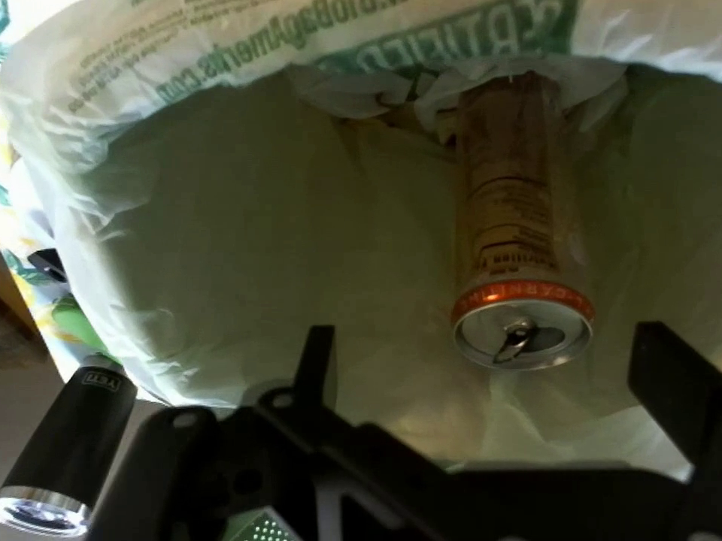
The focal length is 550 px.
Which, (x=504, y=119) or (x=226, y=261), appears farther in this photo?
(x=504, y=119)

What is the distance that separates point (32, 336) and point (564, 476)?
134.8cm

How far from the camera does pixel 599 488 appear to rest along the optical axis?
89 mm

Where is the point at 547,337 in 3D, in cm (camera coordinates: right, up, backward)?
(7.2, -2.6, -21.0)

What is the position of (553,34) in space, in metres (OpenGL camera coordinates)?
(0.040, 0.049, -0.113)

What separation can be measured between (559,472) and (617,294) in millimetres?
189

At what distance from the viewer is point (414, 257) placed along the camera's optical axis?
27.4cm

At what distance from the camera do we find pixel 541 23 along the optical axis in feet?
0.368

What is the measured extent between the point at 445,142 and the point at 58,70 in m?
0.209

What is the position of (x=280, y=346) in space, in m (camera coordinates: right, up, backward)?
(-0.034, -0.032, -0.232)

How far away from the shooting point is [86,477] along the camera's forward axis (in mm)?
555

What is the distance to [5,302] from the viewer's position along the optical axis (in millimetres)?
1178

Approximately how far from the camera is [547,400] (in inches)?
8.33

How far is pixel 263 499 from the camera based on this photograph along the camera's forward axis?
0.384ft

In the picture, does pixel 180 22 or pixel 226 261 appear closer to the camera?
pixel 180 22

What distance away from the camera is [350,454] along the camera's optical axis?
9.0 centimetres

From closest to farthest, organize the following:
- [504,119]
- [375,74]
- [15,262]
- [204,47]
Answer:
1. [204,47]
2. [504,119]
3. [375,74]
4. [15,262]

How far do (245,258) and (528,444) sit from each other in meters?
0.134

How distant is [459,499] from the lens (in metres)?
0.077

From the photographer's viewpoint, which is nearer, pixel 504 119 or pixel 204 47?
pixel 204 47

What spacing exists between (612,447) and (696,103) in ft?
0.521

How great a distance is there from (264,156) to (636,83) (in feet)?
0.647

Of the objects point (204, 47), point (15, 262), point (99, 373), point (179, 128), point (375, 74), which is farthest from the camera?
point (99, 373)
